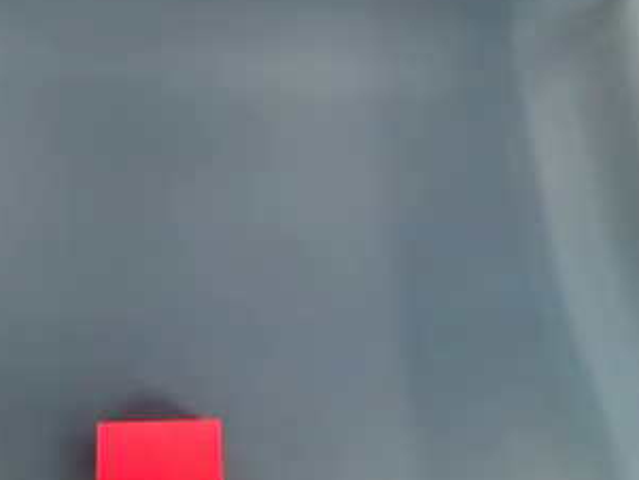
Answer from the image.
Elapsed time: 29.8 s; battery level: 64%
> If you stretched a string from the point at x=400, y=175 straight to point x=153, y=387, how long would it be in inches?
5.7 inches
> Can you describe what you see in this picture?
A bright red block-like object is partly in view at the bottom left, against a blurry, plain blue-grey background with a paler curved band on the right.
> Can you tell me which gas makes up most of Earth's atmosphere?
Nitrogen makes up most of Earth's atmosphere.
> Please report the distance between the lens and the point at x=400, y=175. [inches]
10.0 inches
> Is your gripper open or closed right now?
I can't tell, because no gripper fingers are clearly visible in the photo.
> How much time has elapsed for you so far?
29.8 seconds have elapsed.
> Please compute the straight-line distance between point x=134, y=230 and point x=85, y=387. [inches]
2.6 inches
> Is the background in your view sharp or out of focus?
Out of focus
